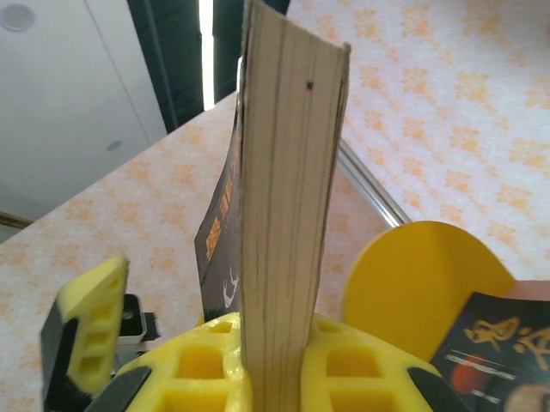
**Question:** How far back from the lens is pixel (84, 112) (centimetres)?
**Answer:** 216 cm

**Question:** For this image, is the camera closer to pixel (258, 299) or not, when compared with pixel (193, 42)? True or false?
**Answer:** true

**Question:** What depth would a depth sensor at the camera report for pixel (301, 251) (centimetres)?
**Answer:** 6 cm

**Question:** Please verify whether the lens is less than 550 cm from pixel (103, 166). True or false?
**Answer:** true

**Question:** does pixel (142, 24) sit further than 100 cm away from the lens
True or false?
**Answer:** true

